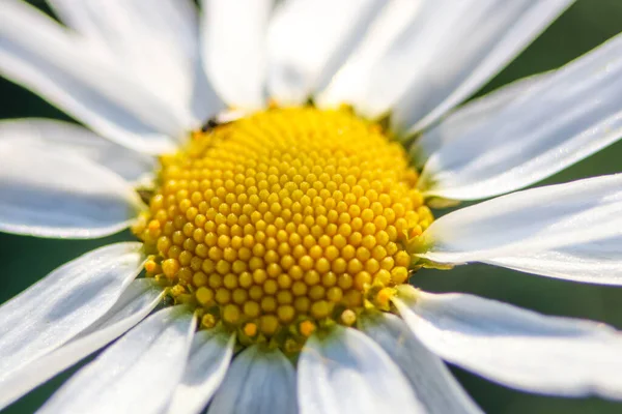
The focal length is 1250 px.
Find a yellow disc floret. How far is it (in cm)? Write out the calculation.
Position in the image: (285, 223)
Edges: (146, 245), (422, 200)
Apparent span = sqrt((422 - 146)**2 + (245 - 200)**2) = 280 px
Physical span ~ 1.5 cm
Distance = focal length * physical span / apparent span = 1250 * 1.5 / 280 = 6.7 cm
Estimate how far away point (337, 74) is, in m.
0.077
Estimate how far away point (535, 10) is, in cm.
6.8
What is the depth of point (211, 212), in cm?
7.0
